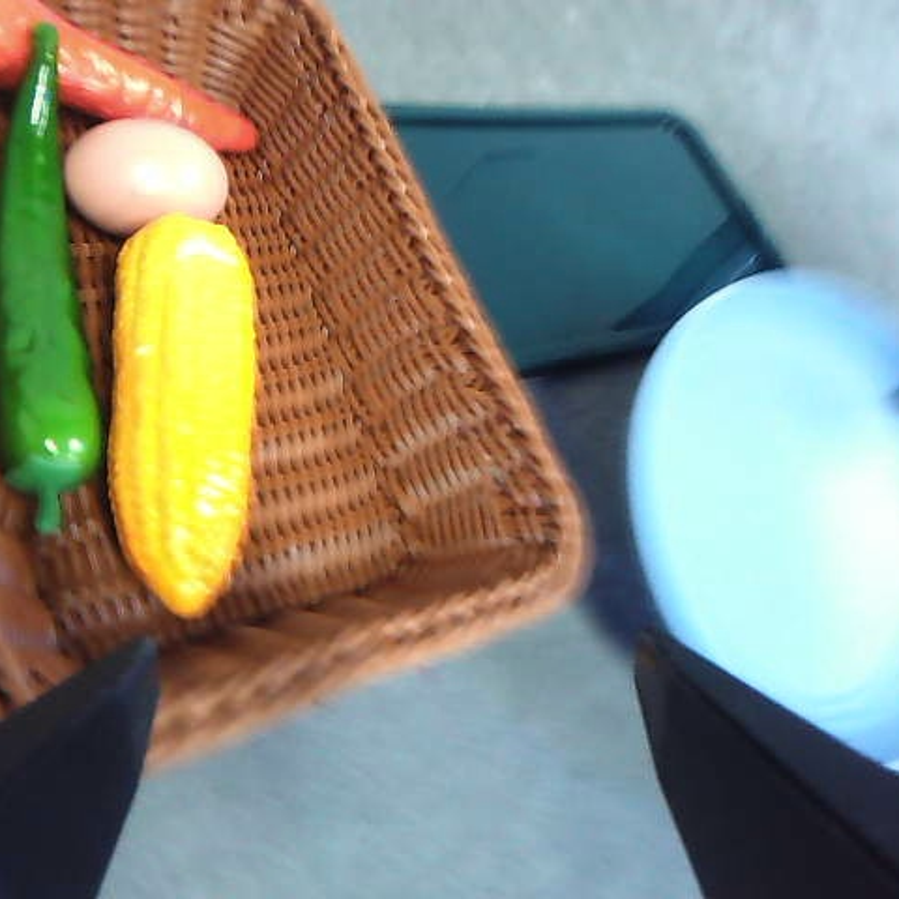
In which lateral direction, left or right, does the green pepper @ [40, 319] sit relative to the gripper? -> Left, judging by the image.
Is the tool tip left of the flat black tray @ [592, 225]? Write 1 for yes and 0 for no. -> 1
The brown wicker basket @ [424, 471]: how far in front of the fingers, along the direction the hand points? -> About 19.8 cm, forward only.
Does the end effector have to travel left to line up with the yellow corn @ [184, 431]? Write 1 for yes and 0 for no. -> 1
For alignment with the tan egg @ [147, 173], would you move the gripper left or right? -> The tan egg @ [147, 173]? left.
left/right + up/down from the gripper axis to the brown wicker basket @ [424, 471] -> Move 0.8 cm right and 5.0 cm down.
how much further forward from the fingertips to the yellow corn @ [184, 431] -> I'd say 14.1 cm.
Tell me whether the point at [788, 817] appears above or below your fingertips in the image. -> In the image, the point at [788, 817] is below the fingertips.
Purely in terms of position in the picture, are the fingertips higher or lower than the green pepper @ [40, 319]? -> The fingertips are lower in the picture.
